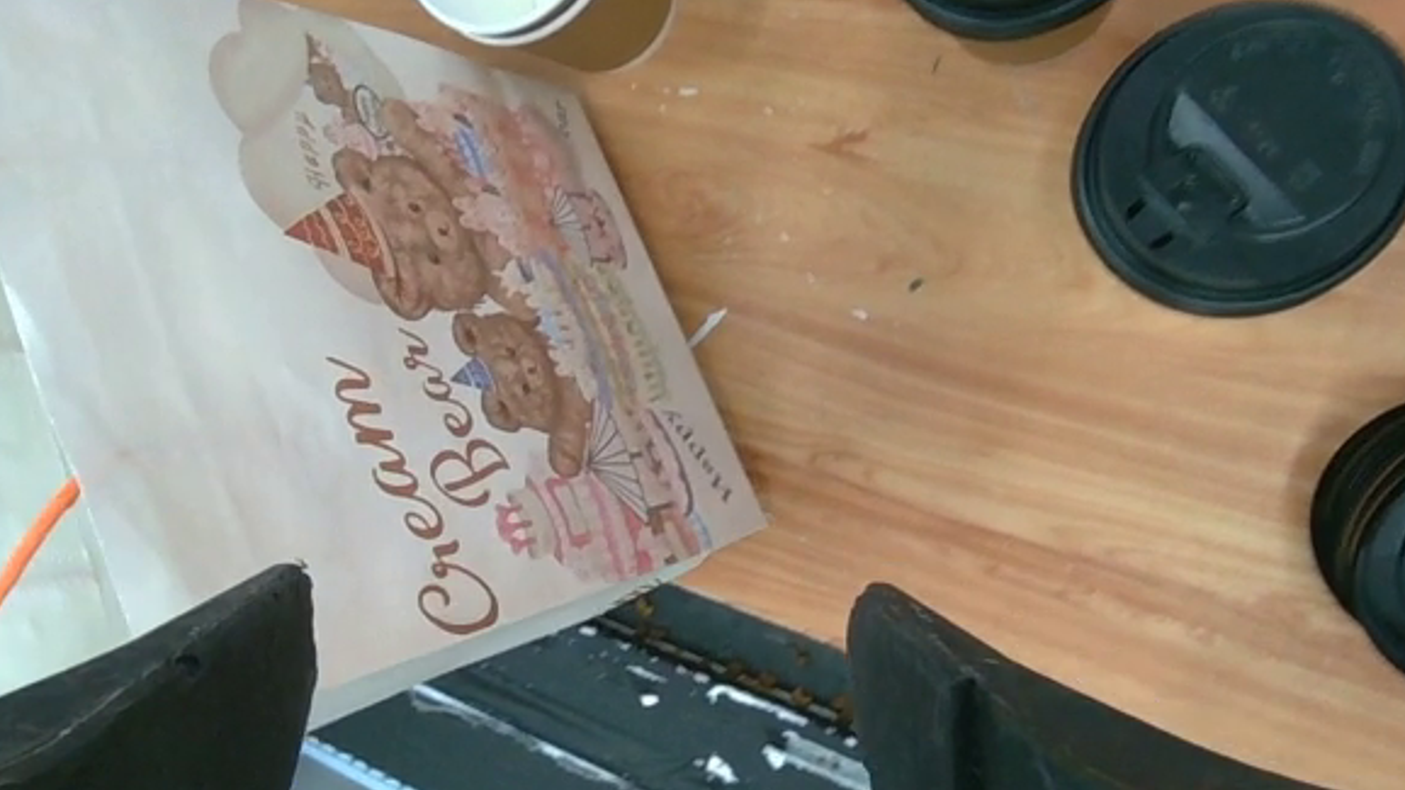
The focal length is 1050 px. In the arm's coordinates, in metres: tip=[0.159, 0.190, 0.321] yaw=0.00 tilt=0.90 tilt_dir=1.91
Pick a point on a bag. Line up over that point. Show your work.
Bag: at (268, 300)
Where the gripper would land: (908, 475)
Gap right in the image ≈ -0.133 m
Gap up in the image ≈ 0.057 m
Image right, in the arm's axes = (cos(yaw), sin(yaw)) = (cos(0.00), sin(0.00)) = (1.000, 0.000)
Image up, in the arm's axes = (-sin(yaw), cos(yaw)) = (0.000, 1.000)
Move = gap right × image right + gap up × image up = -0.133 × (1.000, 0.000) + 0.057 × (0.000, 1.000) = (-0.133, 0.057) m
New position = tip + move = (0.159, 0.190) + (-0.133, 0.057) = (0.026, 0.247) m
Length of the move = √((-0.133)² + 0.057²) = 0.145 m
Lined up already (within 0.02 m)? 0.145 ≥ 0.02, so no
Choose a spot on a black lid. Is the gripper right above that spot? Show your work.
Black lid: at (1255, 134)
Where the gripper would land: (908, 475)
Gap right in the image ≈ 0.111 m
Gap up in the image ≈ 0.103 m
Image right, in the arm's axes = (cos(yaw), sin(yaw)) = (cos(0.00), sin(0.00)) = (1.000, 0.000)
Image up, in the arm's axes = (-sin(yaw), cos(yaw)) = (0.000, 1.000)
Move = gap right × image right + gap up × image up = 0.111 × (1.000, 0.000) + 0.103 × (0.000, 1.000) = (0.111, 0.103) m
New position = tip + move = (0.159, 0.190) + (0.111, 0.103) = (0.270, 0.293) m
Length of the move = √(0.111² + 0.103²) = 0.151 m
Lined up (within 0.02 m)? 0.151 ≥ 0.02, so no
